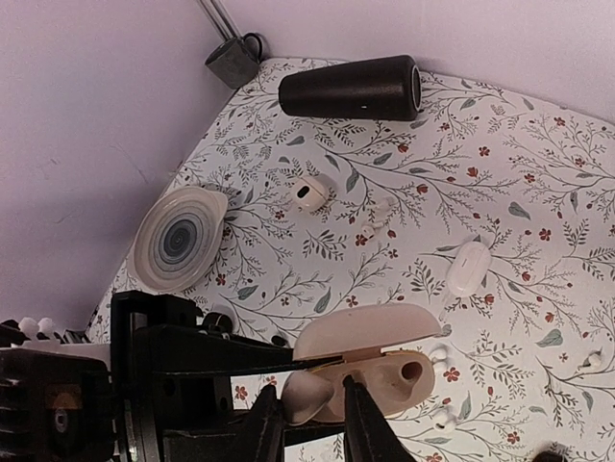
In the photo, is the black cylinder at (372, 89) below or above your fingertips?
above
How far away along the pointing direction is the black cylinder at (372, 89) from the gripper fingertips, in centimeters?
39.1
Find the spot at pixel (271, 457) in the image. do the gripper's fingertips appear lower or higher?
higher
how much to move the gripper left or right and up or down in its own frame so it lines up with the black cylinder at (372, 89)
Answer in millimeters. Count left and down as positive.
(-87, -84)
